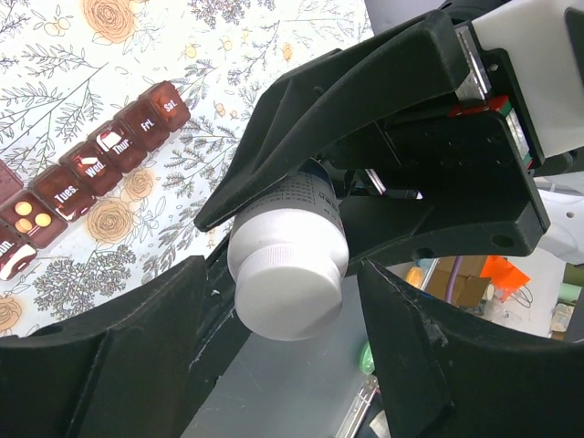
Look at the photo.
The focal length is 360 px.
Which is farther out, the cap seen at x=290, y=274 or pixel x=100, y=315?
the cap seen at x=290, y=274

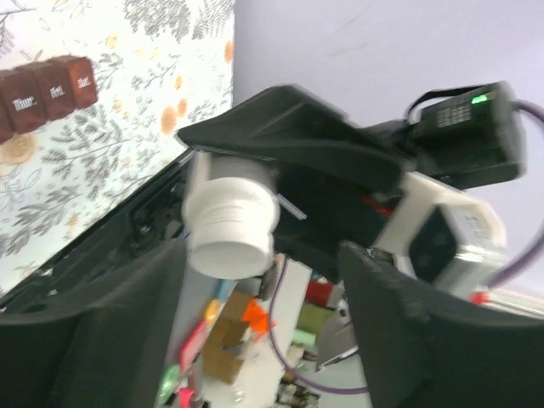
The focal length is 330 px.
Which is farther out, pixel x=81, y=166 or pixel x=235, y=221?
pixel x=81, y=166

